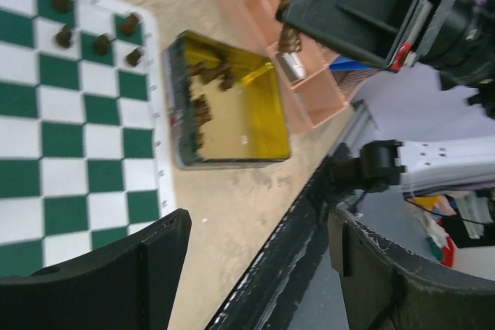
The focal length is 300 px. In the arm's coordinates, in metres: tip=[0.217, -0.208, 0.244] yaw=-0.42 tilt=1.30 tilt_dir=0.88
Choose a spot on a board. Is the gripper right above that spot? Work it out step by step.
Board: at (75, 180)
Going straight down, the gripper lands at: (109, 245)
Error right in the image: about -0.043 m
Error up in the image: about 0.061 m
Image right, in the arm's axes = (cos(yaw), sin(yaw)) = (cos(-0.42), sin(-0.42)) = (0.913, -0.408)
Image up, in the arm's axes = (-sin(yaw), cos(yaw)) = (0.408, 0.913)
Move = error right * image right + error up * image up = -0.043 * (0.913, -0.408) + 0.061 * (0.408, 0.913) = (-0.014, 0.073) m
Target = tip + move = (0.217, -0.208) + (-0.014, 0.073) = (0.203, -0.135) m
Length of the move = sqrt((-0.014)^2 + 0.073^2) = 0.074 m
Lined up (within 0.02 m)? 0.074 >= 0.02, so no
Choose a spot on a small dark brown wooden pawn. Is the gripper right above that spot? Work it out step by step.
Small dark brown wooden pawn: at (102, 43)
Going straight down, the gripper lands at: (109, 245)
Error right in the image: about -0.053 m
Error up in the image: about 0.213 m
Image right, in the arm's axes = (cos(yaw), sin(yaw)) = (cos(-0.42), sin(-0.42)) = (0.913, -0.408)
Image up, in the arm's axes = (-sin(yaw), cos(yaw)) = (0.408, 0.913)
Move = error right * image right + error up * image up = -0.053 * (0.913, -0.408) + 0.213 * (0.408, 0.913) = (0.039, 0.216) m
Target = tip + move = (0.217, -0.208) + (0.039, 0.216) = (0.256, 0.008) m
Length of the move = sqrt(0.039^2 + 0.216^2) = 0.219 m
Lined up (within 0.02 m)? 0.219 >= 0.02, so no
